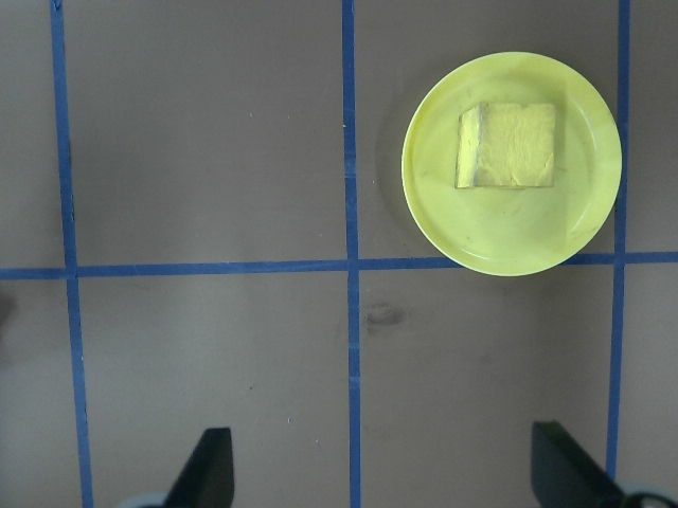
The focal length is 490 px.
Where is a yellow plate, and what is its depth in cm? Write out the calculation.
Pixel: (498, 232)
Endpoints: (432, 242), (590, 84)
Apparent size = √((590 − 432)² + (242 − 84)²) = 223 px
Physical size ≈ 18.4 cm
Depth = focal length × physical size ÷ apparent size = 490 × 18.4 ÷ 223 = 40.4 cm
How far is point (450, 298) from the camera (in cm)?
43.5
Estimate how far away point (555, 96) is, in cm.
41.6
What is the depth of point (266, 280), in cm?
42.8
